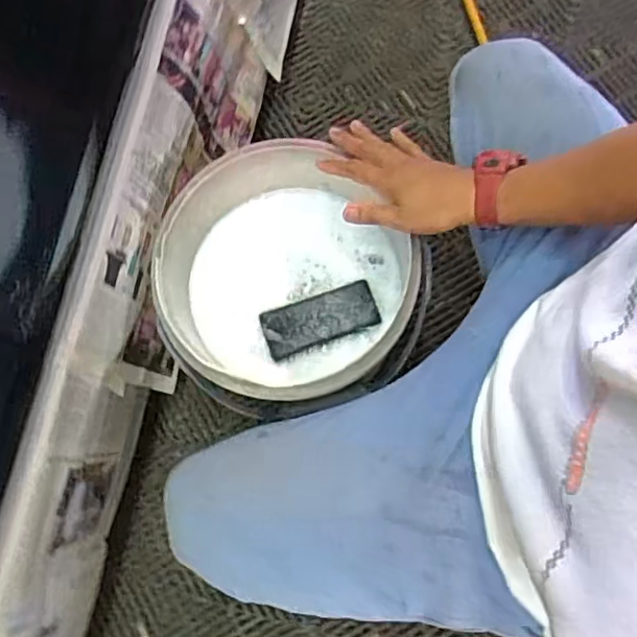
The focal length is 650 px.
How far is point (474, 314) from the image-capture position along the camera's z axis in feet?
2.199

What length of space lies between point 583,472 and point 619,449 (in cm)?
3.8

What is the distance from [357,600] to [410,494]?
114 millimetres

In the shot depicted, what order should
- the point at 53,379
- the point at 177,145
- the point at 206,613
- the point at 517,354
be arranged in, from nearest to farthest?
the point at 517,354 < the point at 53,379 < the point at 177,145 < the point at 206,613

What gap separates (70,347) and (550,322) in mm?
468

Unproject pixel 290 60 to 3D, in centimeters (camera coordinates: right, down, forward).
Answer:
(-4.8, -44.5, 111.2)

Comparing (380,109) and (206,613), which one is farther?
(380,109)

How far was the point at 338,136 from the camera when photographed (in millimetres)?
734

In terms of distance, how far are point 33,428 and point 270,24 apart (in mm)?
678

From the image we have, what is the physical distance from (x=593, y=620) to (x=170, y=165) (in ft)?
2.147

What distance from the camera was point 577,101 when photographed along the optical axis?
68.8cm

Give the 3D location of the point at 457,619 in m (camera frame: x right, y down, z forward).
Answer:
(0.127, 0.274, 0.587)

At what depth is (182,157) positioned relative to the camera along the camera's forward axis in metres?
0.791

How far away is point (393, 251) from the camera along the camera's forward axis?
816mm

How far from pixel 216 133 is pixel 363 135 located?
0.977 feet

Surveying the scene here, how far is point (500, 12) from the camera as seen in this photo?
1.108 m

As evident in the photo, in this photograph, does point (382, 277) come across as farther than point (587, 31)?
No

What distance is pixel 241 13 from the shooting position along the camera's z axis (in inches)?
34.62

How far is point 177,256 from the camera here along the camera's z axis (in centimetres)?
79.2

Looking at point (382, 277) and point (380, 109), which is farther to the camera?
point (380, 109)

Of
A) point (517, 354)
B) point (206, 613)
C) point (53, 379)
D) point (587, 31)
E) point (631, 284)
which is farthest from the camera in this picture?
point (587, 31)

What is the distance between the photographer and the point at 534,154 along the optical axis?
0.702 meters

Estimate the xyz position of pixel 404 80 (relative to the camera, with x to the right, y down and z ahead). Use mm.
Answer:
(147, -406, 1102)
